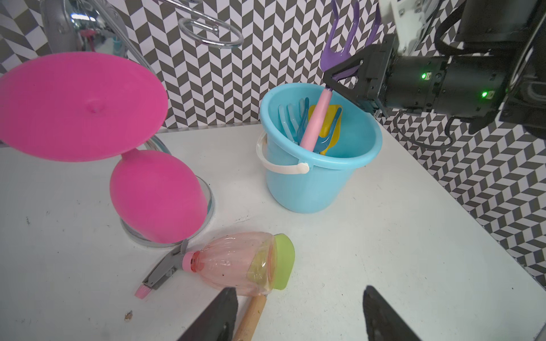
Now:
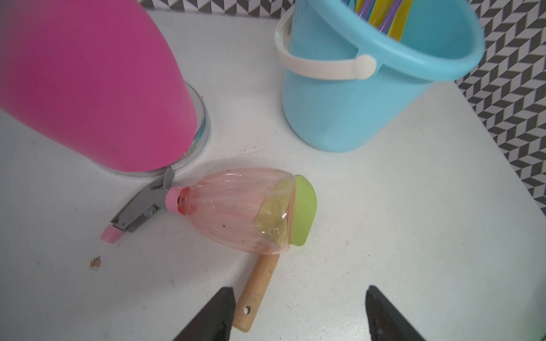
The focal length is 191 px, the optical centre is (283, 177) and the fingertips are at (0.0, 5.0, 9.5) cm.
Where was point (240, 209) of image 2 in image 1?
[235, 263]
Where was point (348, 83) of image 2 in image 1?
[299, 174]
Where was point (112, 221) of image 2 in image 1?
[143, 281]
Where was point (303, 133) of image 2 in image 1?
[282, 202]
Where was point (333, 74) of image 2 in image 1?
[288, 171]
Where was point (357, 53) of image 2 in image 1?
[298, 161]
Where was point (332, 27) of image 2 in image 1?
[283, 149]
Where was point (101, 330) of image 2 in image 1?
out of view
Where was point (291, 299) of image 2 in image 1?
[277, 337]
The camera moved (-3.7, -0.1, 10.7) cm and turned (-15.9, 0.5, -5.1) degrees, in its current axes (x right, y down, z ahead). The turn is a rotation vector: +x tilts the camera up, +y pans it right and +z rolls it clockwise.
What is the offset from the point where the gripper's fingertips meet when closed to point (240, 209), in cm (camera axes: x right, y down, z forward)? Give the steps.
Same point in image 1: (235, 263)
Lens distortion: small
With the camera's turn undone = (235, 263) rotated by (15.9, -0.5, 5.1) degrees = (232, 201)
Parallax in x = 232 - 240 = -8 px, too small to triangulate
Estimated depth ~ 18.8 cm
Right of the camera ~ -4.3 cm
Down from the camera ~ 2.9 cm
Offset = (right, down, depth) - fingertips = (-4.3, 2.9, 18.8) - (0.0, 5.0, 9.5) = (-4.3, -2.1, 9.3) cm
Between the fingers? no
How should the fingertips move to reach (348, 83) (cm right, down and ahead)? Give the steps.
Same point in image 1: (299, 174)
Lens distortion: small
With the camera's turn undone = (299, 174) rotated by (15.9, -0.5, 5.1) degrees = (301, 121)
Parallax in x = 301 - 348 = -47 px
Pixels from centre = 301 - 283 = 18 px
Depth = (focal length * move right - pixels from centre * move ahead) / parallax = (191 * (-3.7) - 18 * 10.7) / (-47) = (-706.7 - 192.6) / (-47) = -899.3 / (-47) = 19.1 cm
Right of the camera ~ 6.4 cm
Down from the camera ~ -8.8 cm
Offset = (right, down, depth) - fingertips = (6.4, -8.8, 19.1) - (0.0, 5.0, 9.5) = (6.4, -13.8, 9.6) cm
Between the fingers? no
